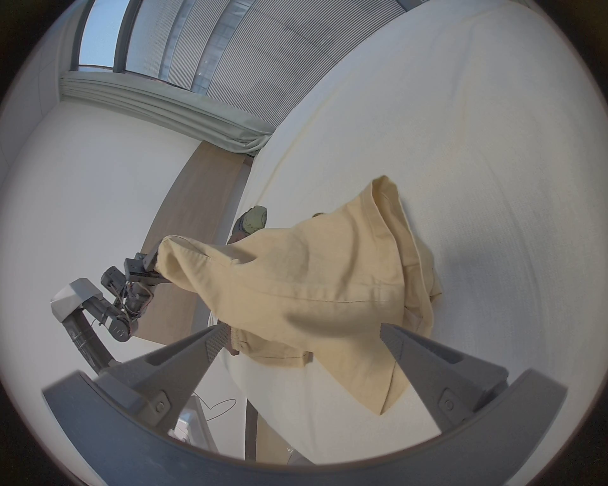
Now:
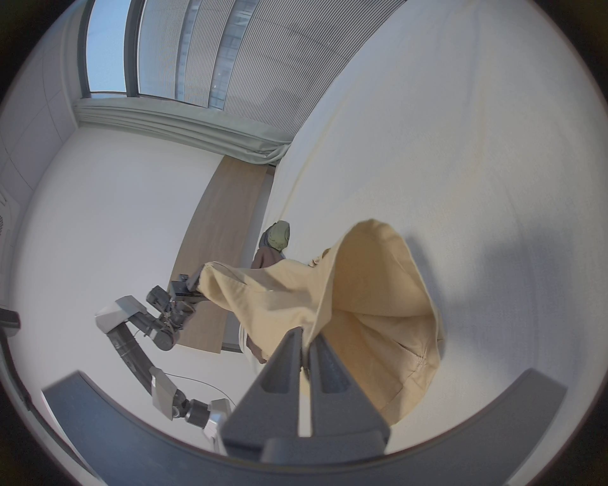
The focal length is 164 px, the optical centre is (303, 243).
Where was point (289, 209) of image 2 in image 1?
[267, 195]
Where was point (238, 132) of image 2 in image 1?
[220, 118]
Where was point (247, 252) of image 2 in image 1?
[219, 241]
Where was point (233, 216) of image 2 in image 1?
[206, 204]
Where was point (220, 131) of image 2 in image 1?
[201, 115]
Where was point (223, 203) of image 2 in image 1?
[196, 189]
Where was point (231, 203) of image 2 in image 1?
[205, 190]
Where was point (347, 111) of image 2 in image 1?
[335, 102]
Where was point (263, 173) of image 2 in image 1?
[240, 162]
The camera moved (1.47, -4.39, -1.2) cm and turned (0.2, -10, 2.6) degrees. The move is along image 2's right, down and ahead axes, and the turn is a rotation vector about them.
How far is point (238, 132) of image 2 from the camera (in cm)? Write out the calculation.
Same point in image 1: (220, 118)
Lens distortion: too large to triangulate
Depth by eye ≈ 102.2 cm
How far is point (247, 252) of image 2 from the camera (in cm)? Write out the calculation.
Same point in image 1: (219, 241)
Lens distortion: small
Without the rotation = (219, 241) rotated by (-0.2, 10, -2.6) degrees = (252, 245)
Shift in y = 245 − 252 = -7 px, too small to triangulate
Depth by eye ≈ 106.0 cm
